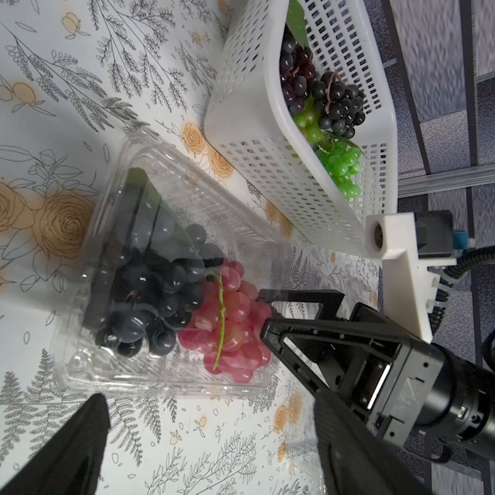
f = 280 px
Q1. Robot self-check: advance 6 inches in gripper direction; still short of the green leaf at (x=298, y=31)? Answer yes or no.
A1. yes

Q2. lateral offset of the green leaf at (x=298, y=31) from the end effector's fingertips. Answer in a sentence.
A2. The off-center distance of the green leaf at (x=298, y=31) from the gripper centerline is 4 inches right.

Q3. For a student exercise: find the displacement, in the gripper frame, from the fingertips to the white basket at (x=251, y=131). Answer in a sentence.
A3. Expressed in the hand's own frame, the displacement to the white basket is 1 inch right, 3 inches up and 7 inches forward.

